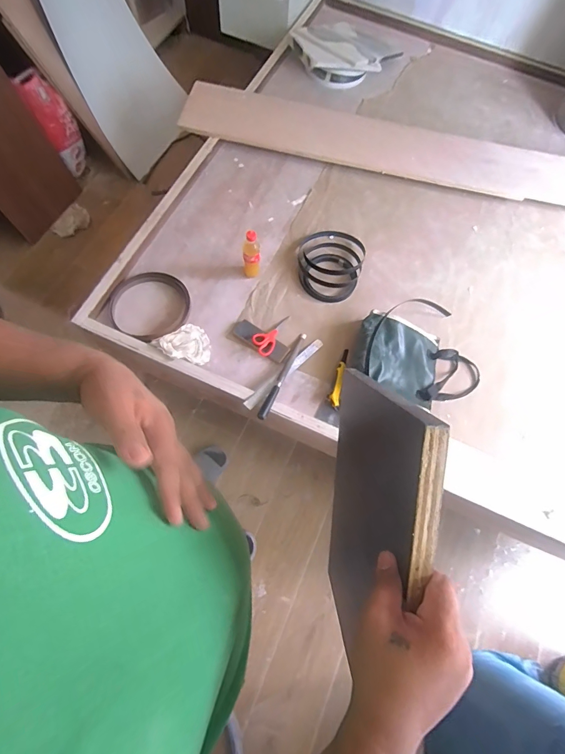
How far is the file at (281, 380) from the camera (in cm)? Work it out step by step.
Endpoints: (303, 334), (260, 419)
Actual span: about 28.3 cm
Apparent span = sqrt((303 - 260)^2 + (419 - 334)^2) = 95 px
Focal length: about 380 px
Depth = focal length * actual span / apparent span = 380 * 28.3 / 95 = 113.2 cm
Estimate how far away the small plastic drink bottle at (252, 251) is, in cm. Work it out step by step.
Endpoints: (251, 230), (251, 278)
Actual span: about 15.1 cm
Apparent span = 278 - 230 = 48 px
Depth = focal length * actual span / apparent span = 380 * 15.1 / 48 = 119.5 cm
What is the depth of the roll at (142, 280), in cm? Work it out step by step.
Endpoints: (107, 307), (190, 307)
Actual span: about 26.4 cm
Apparent span = 190 - 107 = 83 px
Depth = focal length * actual span / apparent span = 380 * 26.4 / 83 = 120.9 cm
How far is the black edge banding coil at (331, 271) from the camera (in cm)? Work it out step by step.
Endpoints: (331, 230), (331, 303)
Actual span: about 24.1 cm
Apparent span = 303 - 230 = 73 px
Depth = focal length * actual span / apparent span = 380 * 24.1 / 73 = 125.5 cm
